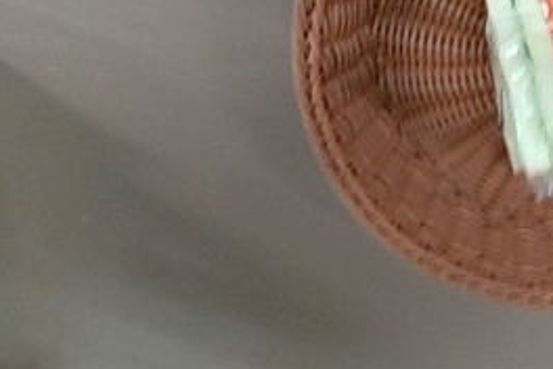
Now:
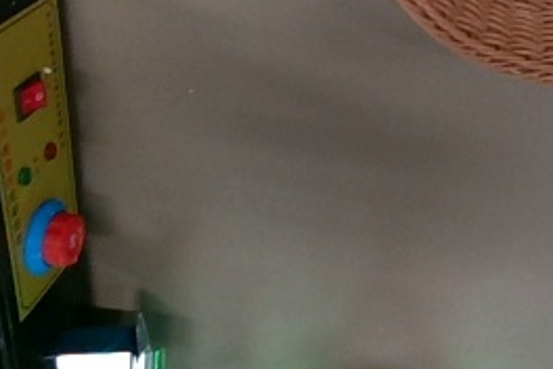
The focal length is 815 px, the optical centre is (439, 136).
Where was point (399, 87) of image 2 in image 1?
[315, 256]
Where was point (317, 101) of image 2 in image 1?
[223, 255]
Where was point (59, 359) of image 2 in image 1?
out of view
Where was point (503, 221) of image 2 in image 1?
out of view
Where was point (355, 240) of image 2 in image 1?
out of view
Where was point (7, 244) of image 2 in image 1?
out of view
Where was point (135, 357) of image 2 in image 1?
out of view
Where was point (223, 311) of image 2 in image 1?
out of view
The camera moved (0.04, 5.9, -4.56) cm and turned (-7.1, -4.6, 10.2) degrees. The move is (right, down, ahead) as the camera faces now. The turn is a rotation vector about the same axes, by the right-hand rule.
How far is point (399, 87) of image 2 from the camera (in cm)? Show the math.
Same point in image 1: (315, 256)
Lens distortion: small
Without the rotation = (315, 256) rotated by (7.1, 4.6, -10.2) degrees = (396, 168)
Shift in y = 168 − 87 = 81 px
Pixels from centre = 168 − 136 = 32 px
Depth = (focal length × move down − pixels from centre × move ahead) ÷ shift = (815 × 5.9 − 32 × (-4.56)) ÷ 81 = (4808.5 − (-145.92)) ÷ 81 = 4954.42 ÷ 81 = 61.2 cm
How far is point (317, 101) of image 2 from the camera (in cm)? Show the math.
Same point in image 1: (223, 255)
Lens distortion: small
Without the rotation = (223, 255) rotated by (7.1, 4.6, -10.2) degrees = (309, 182)
Shift in y = 182 − 101 = 81 px
Pixels from centre = 182 − 136 = 46 px
Depth = (focal length × move down − pixels from centre × move ahead) ÷ shift = (815 × 5.9 − 46 × (-4.56)) ÷ 81 = (4808.5 − (-209.76)) ÷ 81 = 5018.26 ÷ 81 = 62.0 cm
